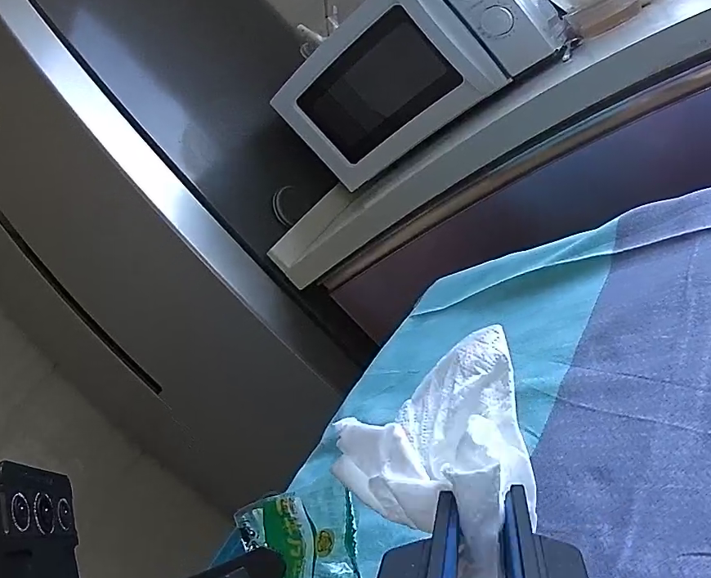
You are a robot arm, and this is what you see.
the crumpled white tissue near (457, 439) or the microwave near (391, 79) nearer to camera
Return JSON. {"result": "crumpled white tissue"}
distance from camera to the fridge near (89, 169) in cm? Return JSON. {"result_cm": 74.2}
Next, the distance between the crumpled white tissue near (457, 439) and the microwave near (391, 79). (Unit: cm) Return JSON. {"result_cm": 73.7}
